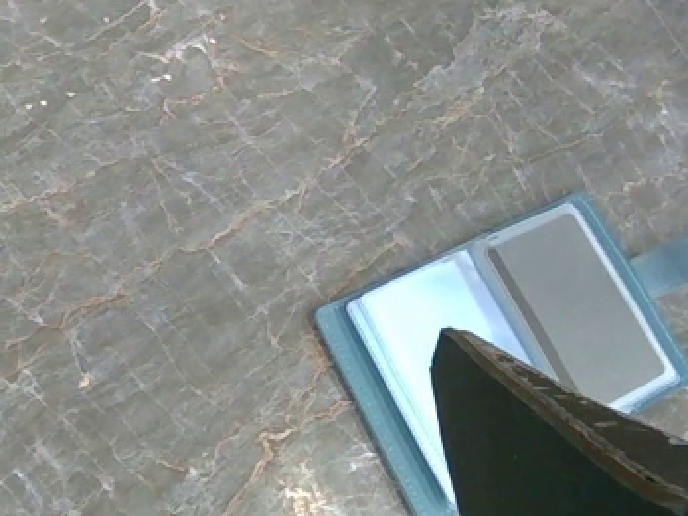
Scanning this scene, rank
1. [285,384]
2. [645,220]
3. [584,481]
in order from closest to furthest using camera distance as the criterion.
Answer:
[584,481] → [285,384] → [645,220]

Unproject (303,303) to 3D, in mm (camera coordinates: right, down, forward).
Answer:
(-20, 20, 388)

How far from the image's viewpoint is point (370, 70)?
43.9 centimetres

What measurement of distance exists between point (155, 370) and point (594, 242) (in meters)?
0.219

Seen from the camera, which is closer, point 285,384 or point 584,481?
point 584,481

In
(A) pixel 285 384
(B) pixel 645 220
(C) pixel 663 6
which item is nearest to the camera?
(A) pixel 285 384

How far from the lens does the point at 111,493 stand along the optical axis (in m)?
0.336

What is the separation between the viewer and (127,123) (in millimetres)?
389

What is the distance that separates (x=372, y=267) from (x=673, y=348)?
0.148 m

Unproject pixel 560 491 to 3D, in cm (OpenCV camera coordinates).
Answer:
(2.4, 2.7, 10.5)

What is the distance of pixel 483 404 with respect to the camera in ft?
0.427

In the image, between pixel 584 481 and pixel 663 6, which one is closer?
pixel 584 481

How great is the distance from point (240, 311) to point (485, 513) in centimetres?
25.6

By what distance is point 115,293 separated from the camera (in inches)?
14.25

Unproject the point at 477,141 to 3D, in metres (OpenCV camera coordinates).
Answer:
(0.064, -0.058, 0.445)

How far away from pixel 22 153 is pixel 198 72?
0.094 meters

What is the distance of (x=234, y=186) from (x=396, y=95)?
3.94 inches

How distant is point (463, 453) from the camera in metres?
0.140

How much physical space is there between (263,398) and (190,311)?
0.161 ft

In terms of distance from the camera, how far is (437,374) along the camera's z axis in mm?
154

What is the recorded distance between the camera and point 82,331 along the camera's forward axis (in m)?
0.352

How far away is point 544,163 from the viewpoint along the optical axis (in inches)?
17.82

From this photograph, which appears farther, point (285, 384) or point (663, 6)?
point (663, 6)
